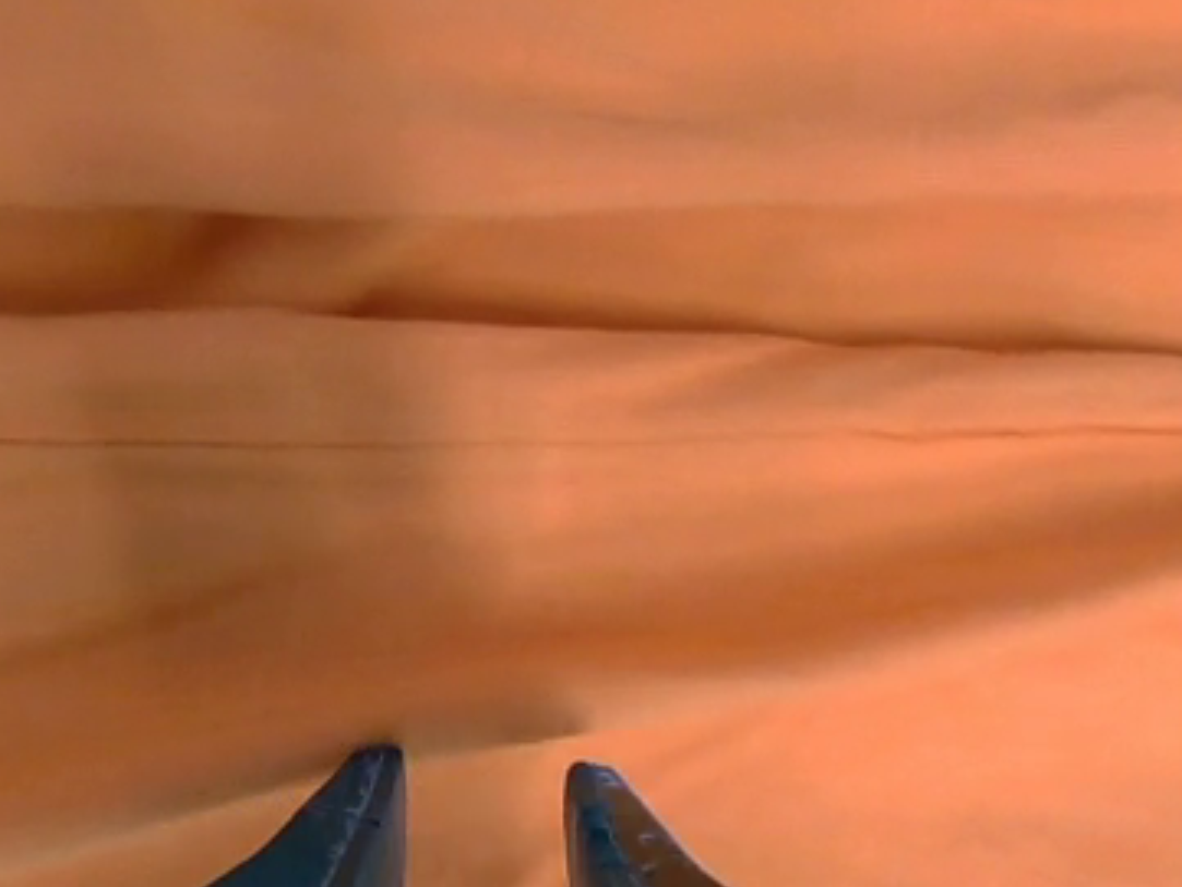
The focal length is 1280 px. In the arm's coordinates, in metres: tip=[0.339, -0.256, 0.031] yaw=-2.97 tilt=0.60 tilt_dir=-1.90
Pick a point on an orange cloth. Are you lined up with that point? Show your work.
Orange cloth: pixel (866, 345)
Where the gripper would land if lowered straight down: (462, 767)
Offset right in the picture ≈ 0.051 m
Offset up in the picture ≈ 0.050 m
Picture right, in the arm's axes = (cos(yaw), sin(yaw)) = (cos(-2.97), sin(-2.97)) = (-0.985, -0.171)
Picture up, in the arm's axes = (-sin(yaw), cos(yaw)) = (0.171, -0.985)
Move = offset right × picture right + offset up × picture up = 0.051 × (-0.985, -0.171) + 0.050 × (0.171, -0.985) = (-0.042, -0.058) m
Goal = tip + move = (0.339, -0.256) + (-0.042, -0.058) = (0.297, -0.314) m
Distance to move = √((-0.042)² + (-0.058)²) = 0.072 m
Lined up (within 0.02 m)? 0.072 ≥ 0.02, so no
